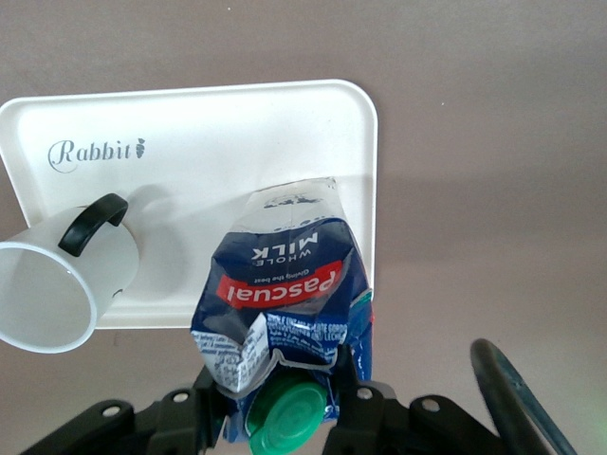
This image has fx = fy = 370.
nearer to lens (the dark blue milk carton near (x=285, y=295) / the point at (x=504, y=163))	the dark blue milk carton near (x=285, y=295)
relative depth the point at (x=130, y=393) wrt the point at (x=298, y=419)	268 mm
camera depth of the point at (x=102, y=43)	272 mm
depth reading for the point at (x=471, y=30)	261 mm
